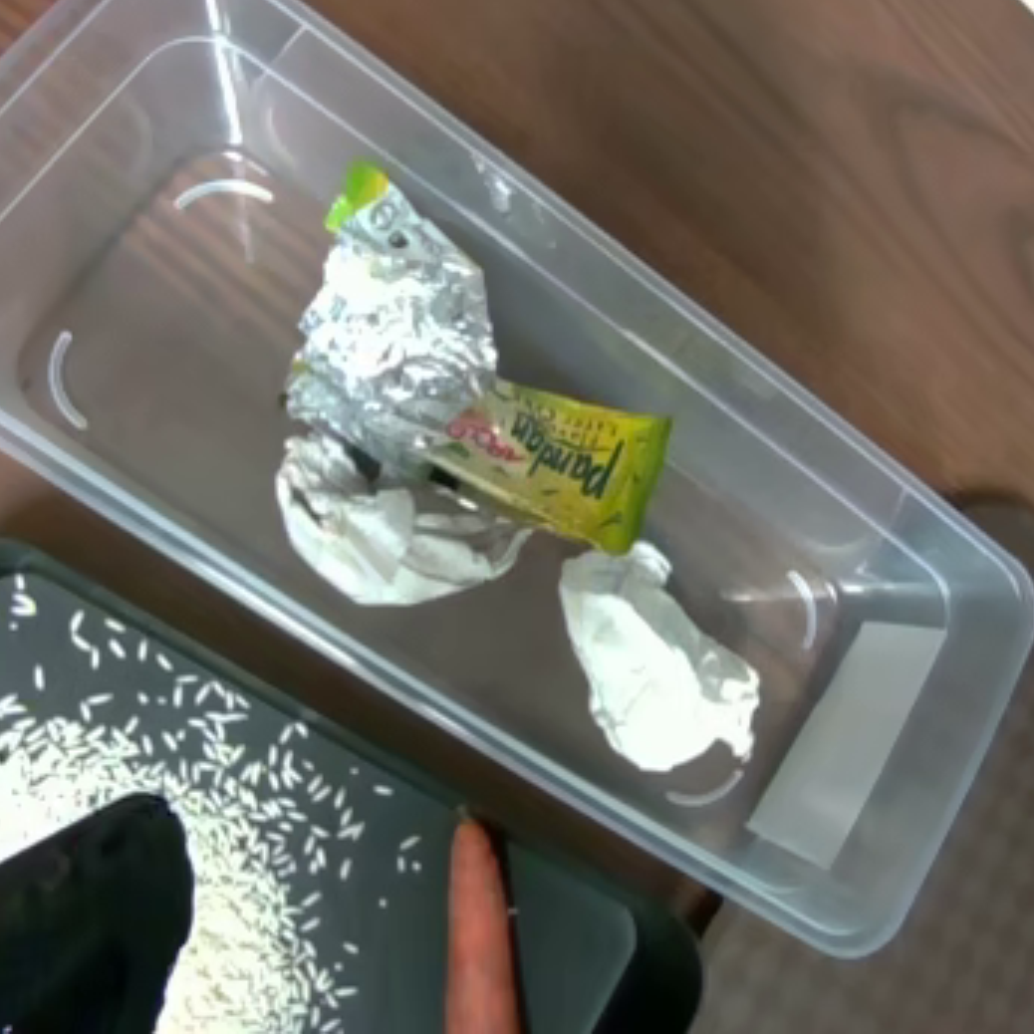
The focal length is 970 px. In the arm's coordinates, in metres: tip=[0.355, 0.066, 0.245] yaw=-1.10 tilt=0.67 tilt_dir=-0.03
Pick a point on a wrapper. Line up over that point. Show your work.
Wrapper: pixel (554, 458)
Going straight down, the gripper lands at: (363, 678)
Error right in the image ≈ 0.054 m
Error up in the image ≈ 0.073 m
Image right, in the arm's axes = (cos(yaw), sin(yaw)) = (cos(-1.10), sin(-1.10)) = (0.454, -0.891)
Image up, in the arm's axes = (-sin(yaw), cos(yaw)) = (0.891, 0.454)
Move = error right × image right + error up × image up = 0.054 × (0.454, -0.891) + 0.073 × (0.891, 0.454) = (0.090, -0.015) m
Goal = tip + move = (0.355, 0.066) + (0.090, -0.015) = (0.445, 0.051) m
Length of the move = √(0.090² + (-0.015)²) = 0.091 m
Lined up already (within 0.02 m)? 0.091 ≥ 0.02, so no
